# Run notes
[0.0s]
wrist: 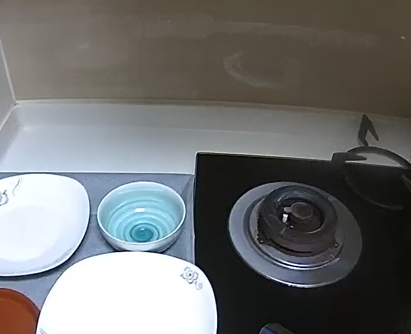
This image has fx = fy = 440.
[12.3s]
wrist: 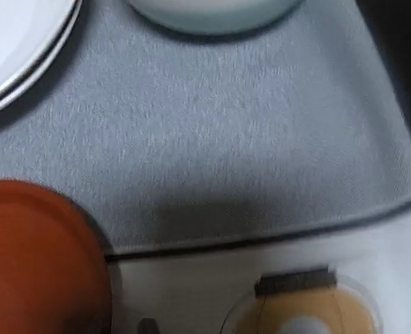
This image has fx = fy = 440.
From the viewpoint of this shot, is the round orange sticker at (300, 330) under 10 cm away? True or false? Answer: False.
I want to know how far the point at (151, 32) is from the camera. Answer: About 24.8 cm.
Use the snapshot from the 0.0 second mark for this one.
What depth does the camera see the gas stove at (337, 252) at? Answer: About 62.0 cm.
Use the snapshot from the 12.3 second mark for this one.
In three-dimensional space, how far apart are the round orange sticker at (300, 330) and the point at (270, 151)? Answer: About 7.9 cm.
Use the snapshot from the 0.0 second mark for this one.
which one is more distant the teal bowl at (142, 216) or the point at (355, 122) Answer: The point at (355, 122).
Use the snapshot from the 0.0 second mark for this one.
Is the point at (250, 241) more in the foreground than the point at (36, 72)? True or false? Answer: True.
